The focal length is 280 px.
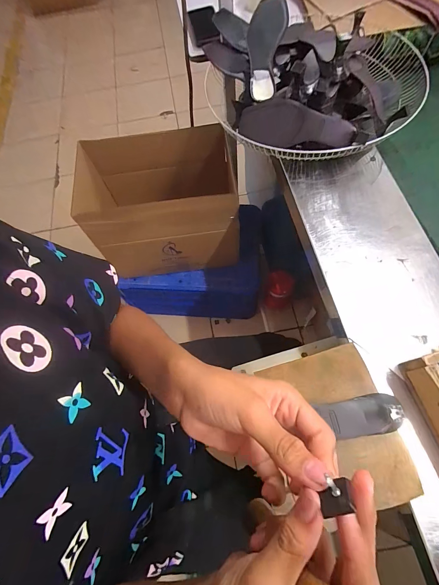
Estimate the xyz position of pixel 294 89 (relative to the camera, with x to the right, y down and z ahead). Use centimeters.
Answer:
(12.8, -34.4, 47.8)

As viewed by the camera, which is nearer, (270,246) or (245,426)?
(245,426)

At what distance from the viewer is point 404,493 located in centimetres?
33.3

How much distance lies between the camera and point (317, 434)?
7.93 inches

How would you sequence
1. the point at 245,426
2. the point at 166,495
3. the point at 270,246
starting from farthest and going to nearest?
the point at 270,246 → the point at 166,495 → the point at 245,426

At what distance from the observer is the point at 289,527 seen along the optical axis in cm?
16.4

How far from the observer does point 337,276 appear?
0.479 meters

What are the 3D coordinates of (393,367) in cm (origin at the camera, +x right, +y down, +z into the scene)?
(25.7, 11.1, 41.6)

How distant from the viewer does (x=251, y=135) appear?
0.522 metres

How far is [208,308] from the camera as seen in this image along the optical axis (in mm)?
1136

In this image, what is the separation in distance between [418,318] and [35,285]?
0.514 metres

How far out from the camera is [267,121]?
50.3cm

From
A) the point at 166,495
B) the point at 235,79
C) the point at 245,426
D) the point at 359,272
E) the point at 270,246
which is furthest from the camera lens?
the point at 270,246

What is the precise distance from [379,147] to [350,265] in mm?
334

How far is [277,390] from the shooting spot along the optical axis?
0.226 meters

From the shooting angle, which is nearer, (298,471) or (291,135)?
(298,471)

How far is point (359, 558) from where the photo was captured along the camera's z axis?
146 mm

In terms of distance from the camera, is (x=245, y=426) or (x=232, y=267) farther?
(x=232, y=267)

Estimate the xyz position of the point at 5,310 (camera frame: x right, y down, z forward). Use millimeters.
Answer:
(-173, 15, 228)

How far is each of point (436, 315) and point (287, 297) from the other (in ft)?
2.430

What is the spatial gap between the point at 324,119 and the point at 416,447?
20.51 inches

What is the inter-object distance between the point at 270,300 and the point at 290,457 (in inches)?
40.32

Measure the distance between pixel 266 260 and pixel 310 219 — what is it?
0.636m
